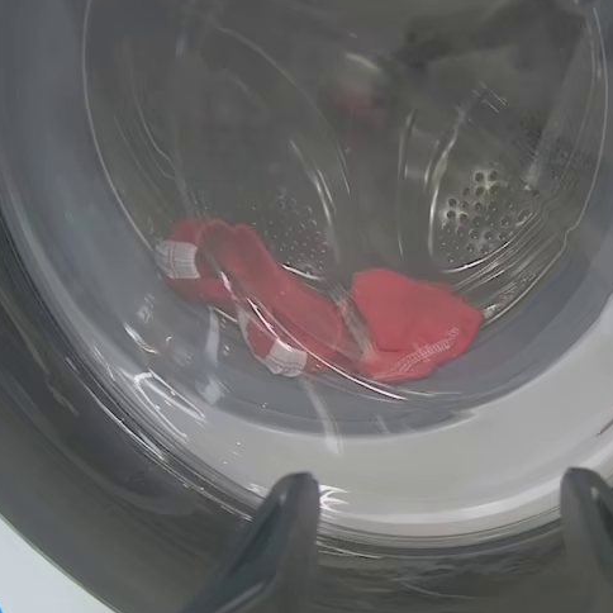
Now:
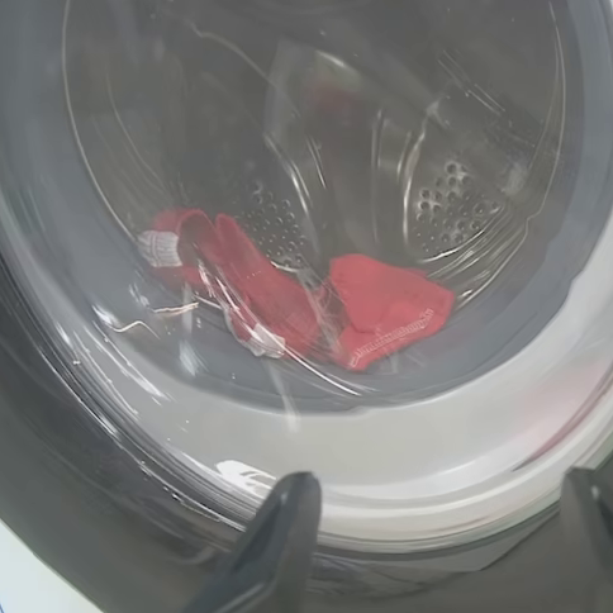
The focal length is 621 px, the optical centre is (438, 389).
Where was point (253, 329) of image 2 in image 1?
[272, 345]
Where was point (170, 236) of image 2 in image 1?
[188, 246]
